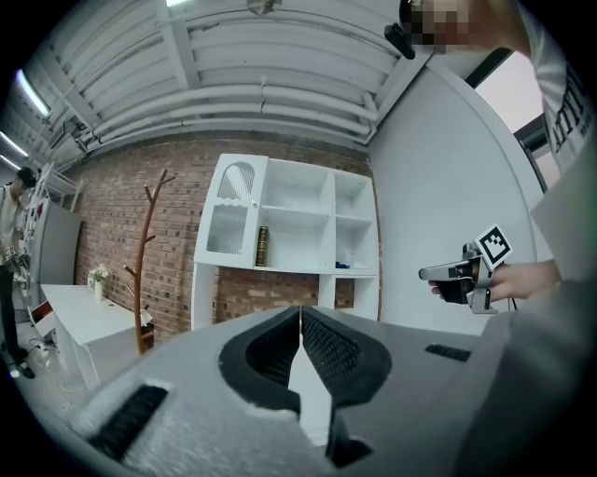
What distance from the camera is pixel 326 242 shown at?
79.3cm

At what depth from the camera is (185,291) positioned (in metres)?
0.818

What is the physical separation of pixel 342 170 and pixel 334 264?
983mm

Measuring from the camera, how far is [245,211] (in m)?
0.683

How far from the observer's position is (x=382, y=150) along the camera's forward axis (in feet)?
3.792

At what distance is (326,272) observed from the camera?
0.699 metres

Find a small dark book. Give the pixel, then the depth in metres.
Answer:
(261, 245), 0.757 metres

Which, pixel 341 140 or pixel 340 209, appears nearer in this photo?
pixel 340 209

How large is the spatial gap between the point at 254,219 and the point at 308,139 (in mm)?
1138

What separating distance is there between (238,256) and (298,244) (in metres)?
0.427

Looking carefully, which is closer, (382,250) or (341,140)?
(382,250)

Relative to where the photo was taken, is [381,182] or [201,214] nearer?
[201,214]

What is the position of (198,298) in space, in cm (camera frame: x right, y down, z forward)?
(-51.6, 31.3, 60.5)

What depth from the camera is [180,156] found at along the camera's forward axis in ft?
3.285

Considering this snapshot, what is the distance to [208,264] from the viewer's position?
1.984 ft

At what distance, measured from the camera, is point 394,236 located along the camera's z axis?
102.6 cm

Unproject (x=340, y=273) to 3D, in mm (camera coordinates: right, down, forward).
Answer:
(219, 187, 714)

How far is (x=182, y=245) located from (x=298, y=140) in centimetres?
140.1
